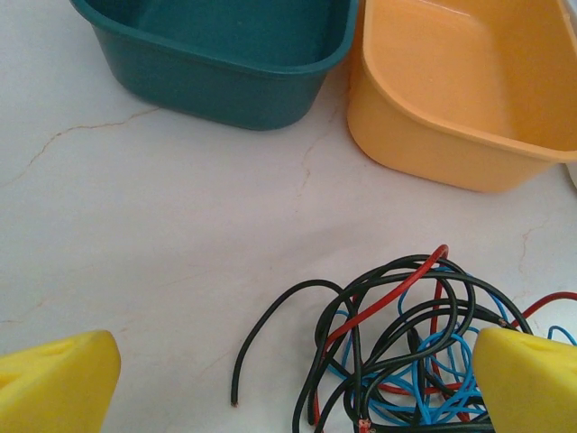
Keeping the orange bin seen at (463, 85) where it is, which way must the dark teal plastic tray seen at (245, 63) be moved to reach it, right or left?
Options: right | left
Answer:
right
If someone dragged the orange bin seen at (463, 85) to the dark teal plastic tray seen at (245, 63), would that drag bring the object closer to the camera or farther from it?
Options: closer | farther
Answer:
closer
